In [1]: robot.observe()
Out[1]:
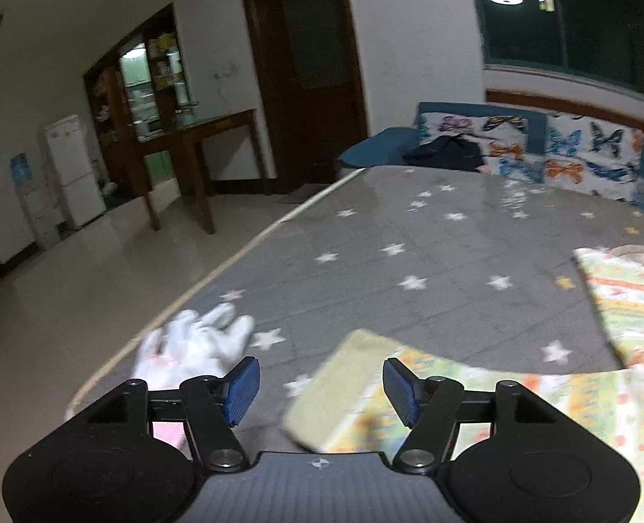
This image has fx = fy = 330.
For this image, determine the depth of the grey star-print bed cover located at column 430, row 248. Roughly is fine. 36 centimeters.
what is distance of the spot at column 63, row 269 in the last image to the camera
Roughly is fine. 231 centimeters.
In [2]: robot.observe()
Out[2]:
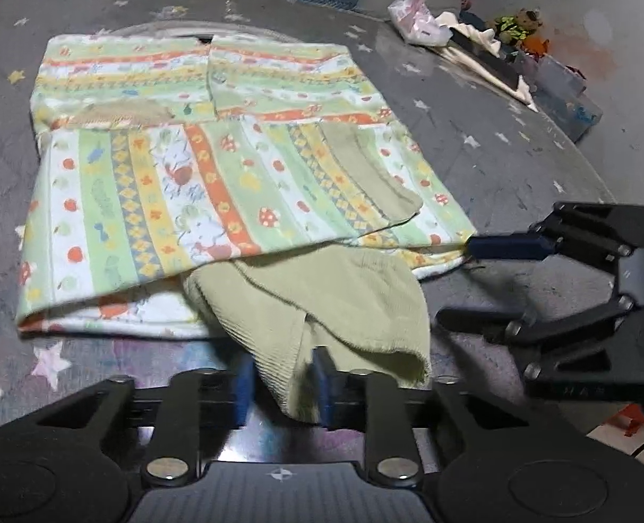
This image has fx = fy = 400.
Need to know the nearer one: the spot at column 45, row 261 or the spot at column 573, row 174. The spot at column 45, row 261.
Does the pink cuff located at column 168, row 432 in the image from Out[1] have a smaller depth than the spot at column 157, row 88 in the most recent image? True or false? True.
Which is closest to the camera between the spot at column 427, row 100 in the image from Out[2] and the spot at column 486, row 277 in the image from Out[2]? The spot at column 486, row 277 in the image from Out[2].
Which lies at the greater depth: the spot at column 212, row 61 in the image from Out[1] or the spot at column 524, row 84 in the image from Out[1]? The spot at column 212, row 61 in the image from Out[1].
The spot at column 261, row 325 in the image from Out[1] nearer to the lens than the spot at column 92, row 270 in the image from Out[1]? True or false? True.
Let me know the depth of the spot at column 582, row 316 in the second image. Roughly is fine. 16 centimeters.
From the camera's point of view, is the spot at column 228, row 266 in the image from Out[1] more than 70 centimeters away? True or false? False.
